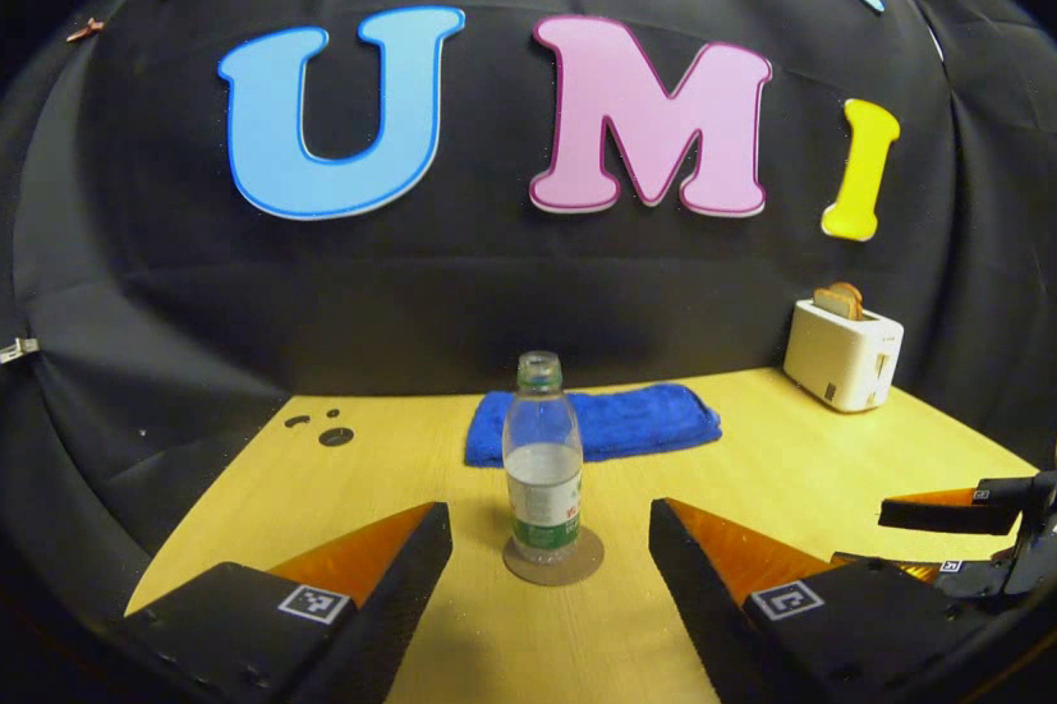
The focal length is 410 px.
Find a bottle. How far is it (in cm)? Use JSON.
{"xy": [540, 424], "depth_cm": 27.1}
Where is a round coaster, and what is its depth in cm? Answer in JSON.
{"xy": [551, 574], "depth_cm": 30.6}
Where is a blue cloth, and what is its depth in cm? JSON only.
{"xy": [642, 420], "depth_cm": 52.5}
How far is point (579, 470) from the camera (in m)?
0.292
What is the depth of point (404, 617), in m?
0.088
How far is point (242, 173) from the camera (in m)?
0.406
